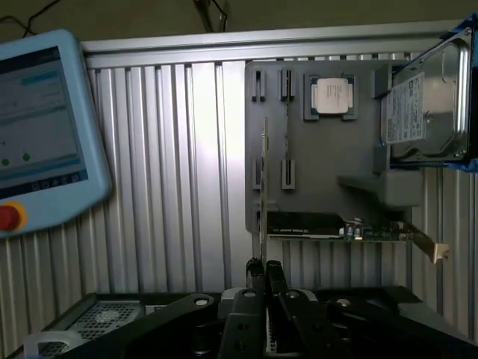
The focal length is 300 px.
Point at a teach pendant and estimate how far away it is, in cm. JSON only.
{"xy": [37, 127], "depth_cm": 35.3}
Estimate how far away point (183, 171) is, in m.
0.384
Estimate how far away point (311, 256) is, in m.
0.384
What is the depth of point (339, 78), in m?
0.350
